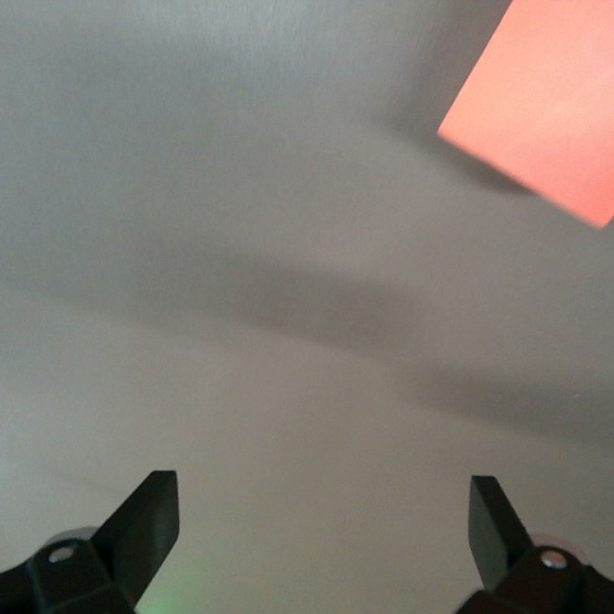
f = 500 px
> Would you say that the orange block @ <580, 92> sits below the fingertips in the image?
No.
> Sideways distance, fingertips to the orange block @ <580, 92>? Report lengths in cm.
Estimate: 7.6 centimeters right.
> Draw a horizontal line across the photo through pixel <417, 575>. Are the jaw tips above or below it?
The jaw tips appear above pixel <417, 575> in the photo.
